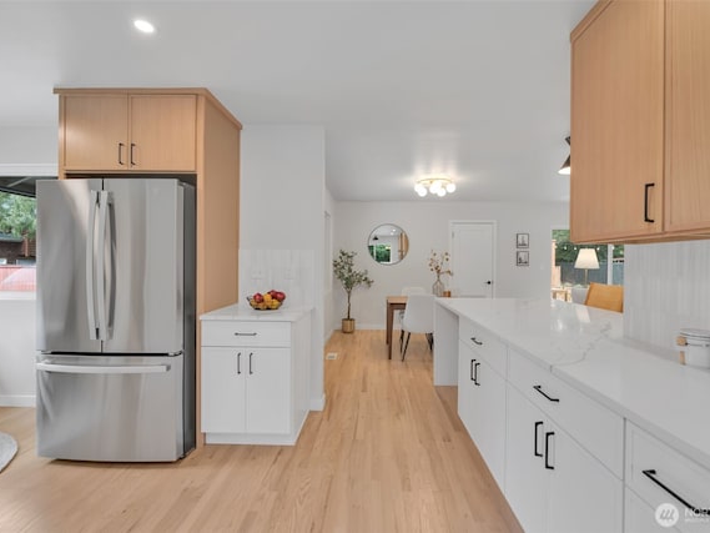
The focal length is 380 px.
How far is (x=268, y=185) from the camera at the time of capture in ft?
10.2

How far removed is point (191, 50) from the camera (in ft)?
6.68

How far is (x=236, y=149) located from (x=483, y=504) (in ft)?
9.57

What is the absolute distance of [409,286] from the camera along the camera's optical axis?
672cm

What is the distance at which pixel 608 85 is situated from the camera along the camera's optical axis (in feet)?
4.85

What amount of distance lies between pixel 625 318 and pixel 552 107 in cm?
167

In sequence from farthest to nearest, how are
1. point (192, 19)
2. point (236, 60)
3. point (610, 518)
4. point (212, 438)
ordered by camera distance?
point (212, 438)
point (236, 60)
point (192, 19)
point (610, 518)

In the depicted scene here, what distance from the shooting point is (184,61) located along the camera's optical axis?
2.15 meters

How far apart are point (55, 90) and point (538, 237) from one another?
22.5ft

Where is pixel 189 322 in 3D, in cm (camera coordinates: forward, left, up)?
(246, 105, -36)

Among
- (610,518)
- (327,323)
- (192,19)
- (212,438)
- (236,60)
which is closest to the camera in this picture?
(610,518)

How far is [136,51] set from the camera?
6.81ft

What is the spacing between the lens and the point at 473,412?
7.34 ft

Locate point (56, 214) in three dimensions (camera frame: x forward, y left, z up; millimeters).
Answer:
(2332, 1769, 312)

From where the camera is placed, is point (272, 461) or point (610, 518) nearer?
point (610, 518)

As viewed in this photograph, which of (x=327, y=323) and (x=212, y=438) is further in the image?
(x=327, y=323)

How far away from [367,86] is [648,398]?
217cm

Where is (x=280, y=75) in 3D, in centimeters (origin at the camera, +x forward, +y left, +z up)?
(228, 44, 114)

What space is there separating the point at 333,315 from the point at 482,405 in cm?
466

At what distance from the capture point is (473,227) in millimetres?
6789

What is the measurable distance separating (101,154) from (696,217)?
3083mm

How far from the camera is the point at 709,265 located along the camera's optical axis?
4.20ft

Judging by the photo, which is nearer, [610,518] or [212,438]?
[610,518]
